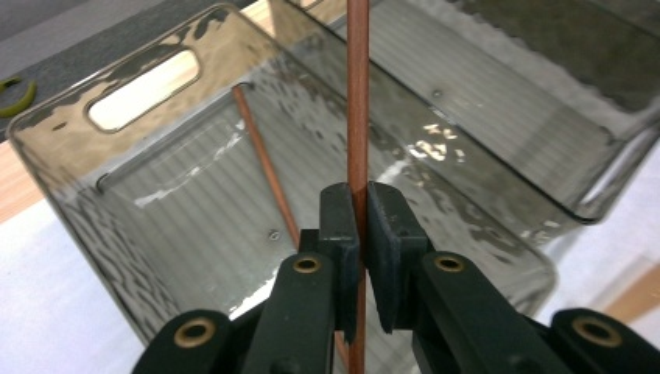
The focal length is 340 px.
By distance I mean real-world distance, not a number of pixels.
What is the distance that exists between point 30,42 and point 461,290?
188.0 centimetres

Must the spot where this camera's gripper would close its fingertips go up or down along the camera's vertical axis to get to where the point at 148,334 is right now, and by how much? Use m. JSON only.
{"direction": "down", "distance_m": 0.056}

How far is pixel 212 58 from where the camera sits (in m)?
0.259

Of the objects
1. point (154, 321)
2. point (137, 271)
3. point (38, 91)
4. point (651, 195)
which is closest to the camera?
point (154, 321)

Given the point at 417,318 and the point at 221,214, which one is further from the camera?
the point at 221,214

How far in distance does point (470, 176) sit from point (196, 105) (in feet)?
0.727

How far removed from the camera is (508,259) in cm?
17.6

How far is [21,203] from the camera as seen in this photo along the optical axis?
0.255 m

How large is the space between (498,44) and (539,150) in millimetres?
109

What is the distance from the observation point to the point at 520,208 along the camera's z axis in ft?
0.620

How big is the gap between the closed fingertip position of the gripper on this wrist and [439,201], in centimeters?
9.4

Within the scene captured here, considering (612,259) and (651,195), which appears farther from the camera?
(651,195)

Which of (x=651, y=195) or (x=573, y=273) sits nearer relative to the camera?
(x=573, y=273)

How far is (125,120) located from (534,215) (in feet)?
0.902

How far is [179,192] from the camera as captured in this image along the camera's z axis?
0.829 feet

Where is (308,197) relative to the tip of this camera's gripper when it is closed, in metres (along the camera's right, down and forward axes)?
(-0.025, 0.000, 0.138)

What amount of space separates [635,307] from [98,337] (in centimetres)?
34.2

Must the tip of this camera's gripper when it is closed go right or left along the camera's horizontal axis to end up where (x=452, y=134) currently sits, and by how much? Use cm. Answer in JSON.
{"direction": "right", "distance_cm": 6.0}

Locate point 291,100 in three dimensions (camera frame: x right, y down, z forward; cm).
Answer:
(-2.9, -6.6, 25.6)

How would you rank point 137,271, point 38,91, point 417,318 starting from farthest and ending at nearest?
point 38,91
point 137,271
point 417,318

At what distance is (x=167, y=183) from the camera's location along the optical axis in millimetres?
256

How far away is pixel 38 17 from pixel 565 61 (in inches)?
75.49

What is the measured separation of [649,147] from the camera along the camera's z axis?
18.6 centimetres

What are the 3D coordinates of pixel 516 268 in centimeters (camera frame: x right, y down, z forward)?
(9.7, 4.2, 17.5)

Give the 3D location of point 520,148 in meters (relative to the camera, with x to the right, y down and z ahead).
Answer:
(0.153, -0.031, 0.269)

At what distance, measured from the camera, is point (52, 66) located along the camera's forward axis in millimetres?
1300

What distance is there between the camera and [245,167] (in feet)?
0.860
